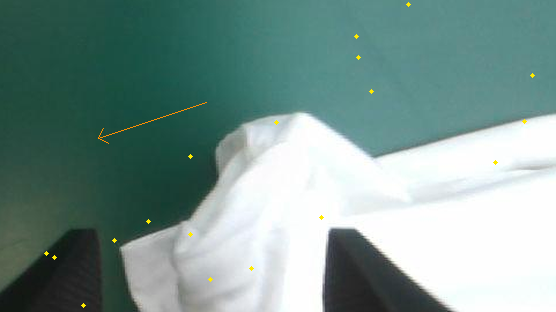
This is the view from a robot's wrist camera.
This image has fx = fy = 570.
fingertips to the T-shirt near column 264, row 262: 11 centimeters
